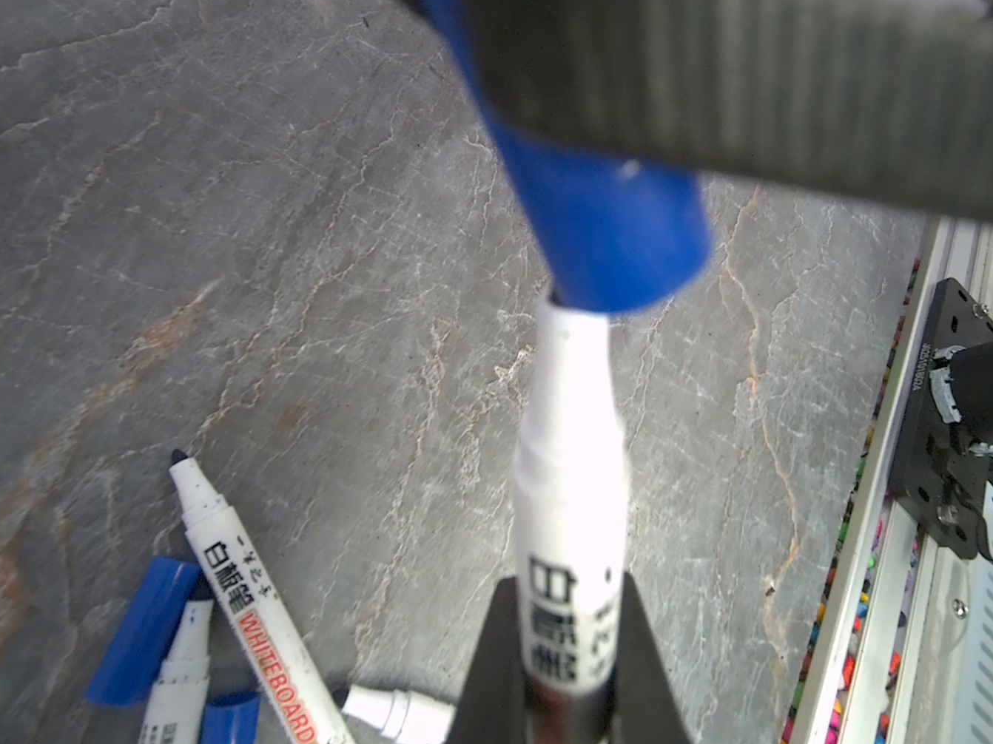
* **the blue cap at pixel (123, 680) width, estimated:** 0.014 metres
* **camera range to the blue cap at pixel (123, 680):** 0.137 metres
